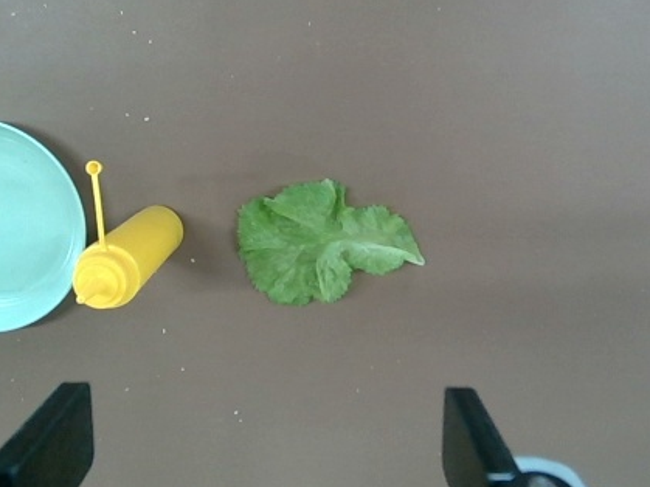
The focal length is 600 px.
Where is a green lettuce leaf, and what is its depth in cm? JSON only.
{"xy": [306, 241], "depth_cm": 54.8}
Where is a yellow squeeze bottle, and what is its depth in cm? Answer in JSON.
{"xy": [114, 269], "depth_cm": 40.7}
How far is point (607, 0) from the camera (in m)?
0.518
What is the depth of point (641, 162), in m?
0.538
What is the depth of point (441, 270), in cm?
55.8
